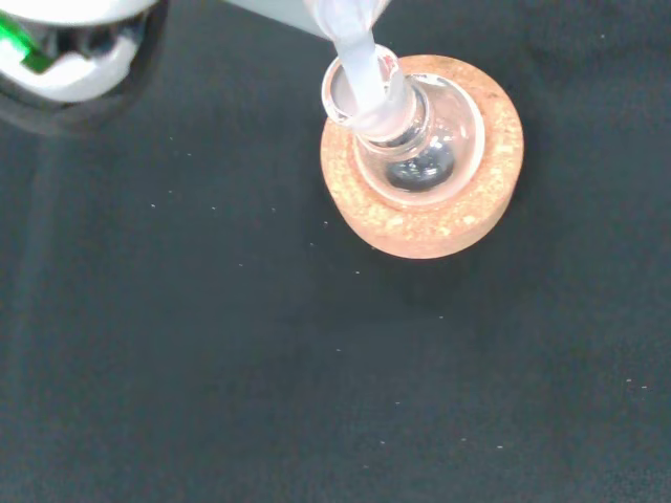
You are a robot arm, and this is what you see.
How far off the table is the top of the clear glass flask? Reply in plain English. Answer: It reaches 91 mm.
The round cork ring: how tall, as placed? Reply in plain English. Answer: Its top is 30 mm up.
